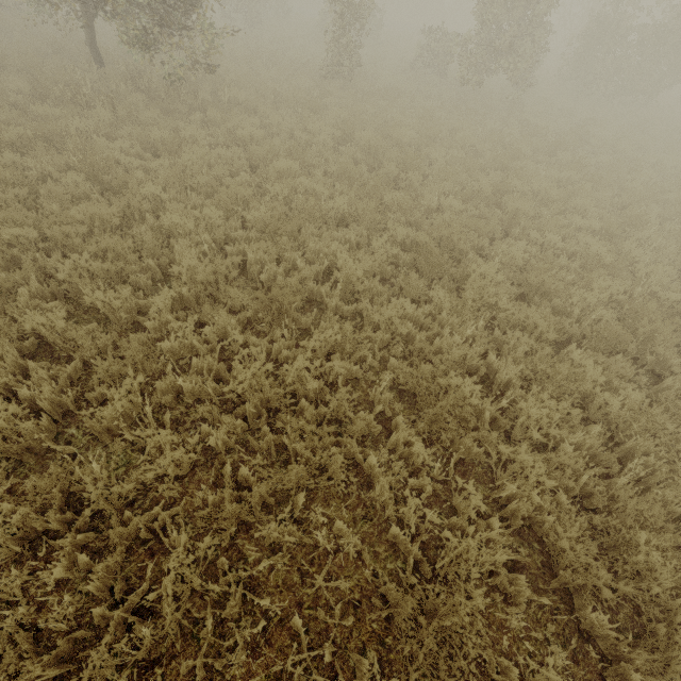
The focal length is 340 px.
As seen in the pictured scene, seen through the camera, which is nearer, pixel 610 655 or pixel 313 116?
pixel 610 655

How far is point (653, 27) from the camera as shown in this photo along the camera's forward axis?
1489 cm

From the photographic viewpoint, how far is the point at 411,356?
4.76m

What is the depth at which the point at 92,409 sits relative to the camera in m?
3.51

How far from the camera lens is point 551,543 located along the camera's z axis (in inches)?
134

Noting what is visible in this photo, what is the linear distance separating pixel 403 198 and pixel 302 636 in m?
6.97

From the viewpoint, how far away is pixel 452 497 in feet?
12.0

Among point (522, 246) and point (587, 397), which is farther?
point (522, 246)

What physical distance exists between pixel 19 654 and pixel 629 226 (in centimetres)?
1187

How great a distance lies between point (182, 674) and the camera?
251 centimetres

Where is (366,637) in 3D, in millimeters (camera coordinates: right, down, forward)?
(216, 2463, 2820)

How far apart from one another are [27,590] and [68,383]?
1.94m

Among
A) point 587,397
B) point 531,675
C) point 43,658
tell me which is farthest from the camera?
point 587,397

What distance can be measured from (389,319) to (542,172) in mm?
8198

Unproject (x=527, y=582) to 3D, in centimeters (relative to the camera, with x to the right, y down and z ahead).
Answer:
(177, 229, 322)

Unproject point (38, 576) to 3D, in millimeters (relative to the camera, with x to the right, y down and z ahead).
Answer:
(-2514, 1964, 2838)

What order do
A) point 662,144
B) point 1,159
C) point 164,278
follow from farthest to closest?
point 662,144
point 1,159
point 164,278

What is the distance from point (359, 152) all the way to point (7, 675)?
10.3 meters

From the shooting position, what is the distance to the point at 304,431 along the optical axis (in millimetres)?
3680

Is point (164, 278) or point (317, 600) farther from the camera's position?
point (164, 278)

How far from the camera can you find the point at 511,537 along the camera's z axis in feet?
11.1

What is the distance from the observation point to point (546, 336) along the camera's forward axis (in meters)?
5.18

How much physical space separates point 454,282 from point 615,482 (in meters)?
3.64
